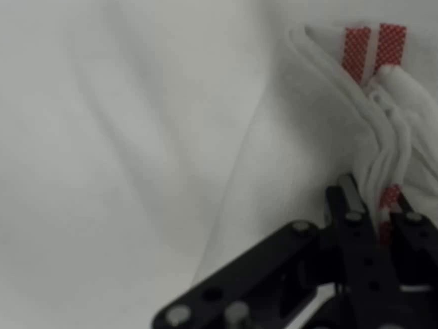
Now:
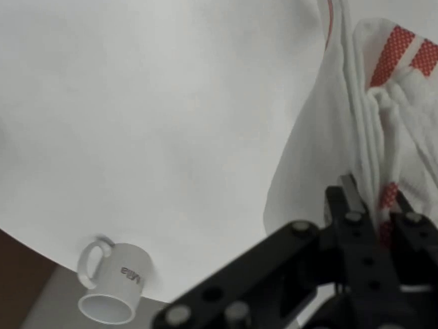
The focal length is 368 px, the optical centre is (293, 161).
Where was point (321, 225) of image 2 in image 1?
moved
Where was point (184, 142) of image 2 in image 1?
hidden
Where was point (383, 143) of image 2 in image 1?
moved
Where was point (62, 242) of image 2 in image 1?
out of view
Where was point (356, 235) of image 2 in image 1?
on the gripper
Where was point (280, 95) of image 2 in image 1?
hidden
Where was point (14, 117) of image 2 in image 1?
out of view
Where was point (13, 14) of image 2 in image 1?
out of view
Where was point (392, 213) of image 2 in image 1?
on the gripper
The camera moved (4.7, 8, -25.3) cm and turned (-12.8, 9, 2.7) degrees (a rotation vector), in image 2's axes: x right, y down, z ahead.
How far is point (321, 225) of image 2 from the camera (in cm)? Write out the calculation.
Match in image 1: it moved, so can't triangulate
Depth ≈ 17.7 cm
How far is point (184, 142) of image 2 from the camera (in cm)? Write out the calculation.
Match in image 1: hidden, so can't triangulate
Depth ≈ 49.9 cm
